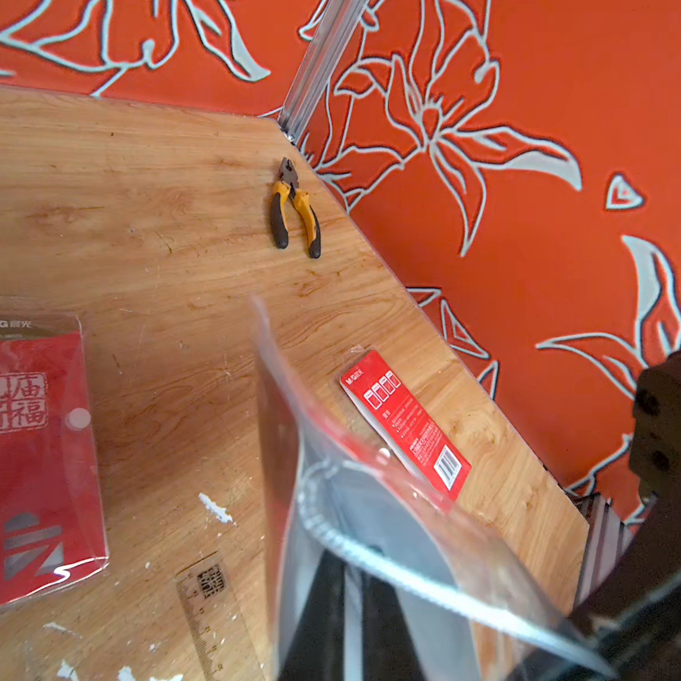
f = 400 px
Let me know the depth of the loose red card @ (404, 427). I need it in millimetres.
409 millimetres
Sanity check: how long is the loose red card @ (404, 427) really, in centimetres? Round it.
17 centimetres
